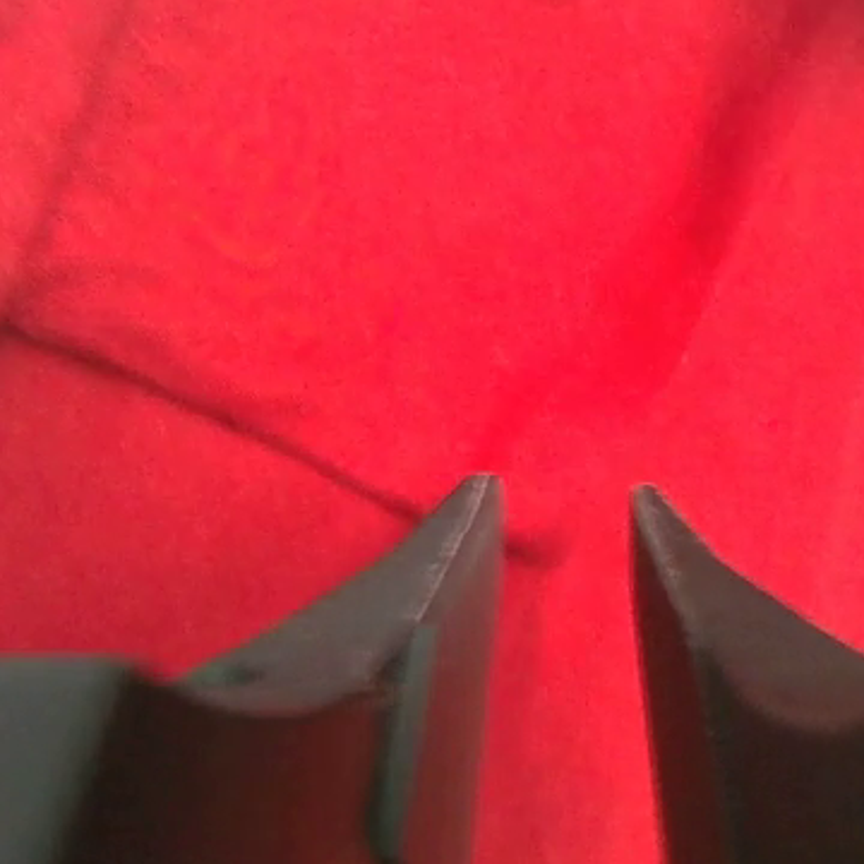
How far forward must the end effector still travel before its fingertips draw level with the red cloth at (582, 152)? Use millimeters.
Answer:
87
